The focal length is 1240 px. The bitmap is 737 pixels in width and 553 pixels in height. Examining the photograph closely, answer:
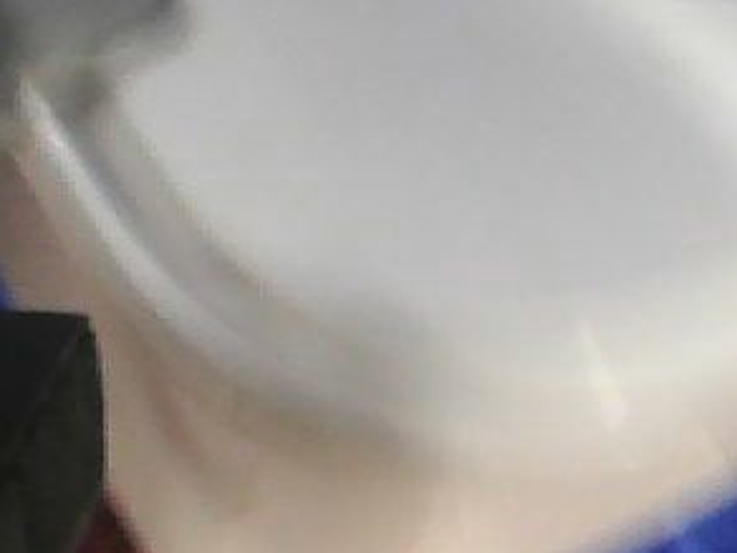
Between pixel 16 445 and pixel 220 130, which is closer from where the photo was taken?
pixel 16 445

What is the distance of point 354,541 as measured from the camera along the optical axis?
17.8 centimetres

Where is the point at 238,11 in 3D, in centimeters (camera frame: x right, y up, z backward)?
(-1.9, 3.8, -18.0)

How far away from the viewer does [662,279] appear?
163 millimetres

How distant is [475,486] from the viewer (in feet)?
0.528

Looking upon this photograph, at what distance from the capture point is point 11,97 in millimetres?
167

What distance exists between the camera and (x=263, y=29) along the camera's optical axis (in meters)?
0.178

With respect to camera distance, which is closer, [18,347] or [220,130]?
[18,347]

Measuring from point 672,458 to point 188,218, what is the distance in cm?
7.8

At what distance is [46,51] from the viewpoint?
0.543ft

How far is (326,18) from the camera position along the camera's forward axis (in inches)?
7.18

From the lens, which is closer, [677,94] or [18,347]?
[18,347]

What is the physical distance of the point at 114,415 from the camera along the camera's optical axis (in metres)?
0.192

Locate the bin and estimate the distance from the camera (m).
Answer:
(506, 49), 0.185 m

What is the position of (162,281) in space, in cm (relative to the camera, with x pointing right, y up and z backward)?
(-2.5, 0.0, -15.5)

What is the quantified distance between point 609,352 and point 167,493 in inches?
2.99

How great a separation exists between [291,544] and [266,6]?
0.077 metres

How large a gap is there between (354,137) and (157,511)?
73mm
